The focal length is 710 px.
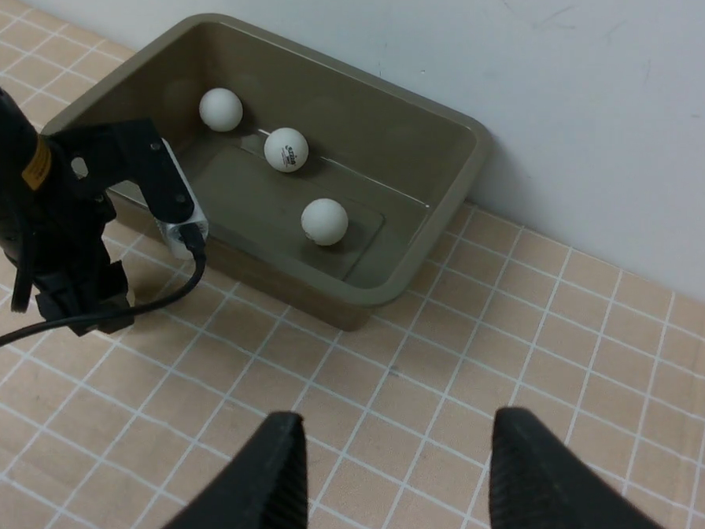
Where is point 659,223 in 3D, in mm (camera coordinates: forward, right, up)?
(594, 258, 35)

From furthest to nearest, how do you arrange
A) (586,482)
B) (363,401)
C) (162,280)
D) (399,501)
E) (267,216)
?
(267,216) → (162,280) → (363,401) → (399,501) → (586,482)

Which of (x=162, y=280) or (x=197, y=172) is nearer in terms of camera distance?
(x=162, y=280)

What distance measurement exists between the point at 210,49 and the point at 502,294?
0.349 metres

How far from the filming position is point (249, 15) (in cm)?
66.4

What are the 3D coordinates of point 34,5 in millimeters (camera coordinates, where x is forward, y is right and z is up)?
(797, -345, 281)

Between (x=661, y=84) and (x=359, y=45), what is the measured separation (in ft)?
0.827

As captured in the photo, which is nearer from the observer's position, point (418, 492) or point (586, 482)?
point (586, 482)

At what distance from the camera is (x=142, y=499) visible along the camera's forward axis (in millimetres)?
471

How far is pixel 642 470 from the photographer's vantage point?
20.34 inches

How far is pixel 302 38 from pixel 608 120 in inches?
10.98

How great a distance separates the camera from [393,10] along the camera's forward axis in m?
0.584

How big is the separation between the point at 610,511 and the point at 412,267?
41.9cm

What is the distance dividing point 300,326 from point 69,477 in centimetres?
19.4

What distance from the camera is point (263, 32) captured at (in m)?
0.654

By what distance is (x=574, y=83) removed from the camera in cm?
54.7

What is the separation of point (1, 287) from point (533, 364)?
0.420 meters

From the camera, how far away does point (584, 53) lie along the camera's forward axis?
20.70 inches

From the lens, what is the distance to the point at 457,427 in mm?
525

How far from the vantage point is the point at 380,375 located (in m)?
0.546

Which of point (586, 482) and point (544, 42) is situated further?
point (544, 42)

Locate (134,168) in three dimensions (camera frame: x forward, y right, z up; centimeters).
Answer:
(43.5, -13.0, 5.7)

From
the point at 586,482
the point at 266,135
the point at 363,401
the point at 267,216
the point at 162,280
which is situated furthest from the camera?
the point at 266,135
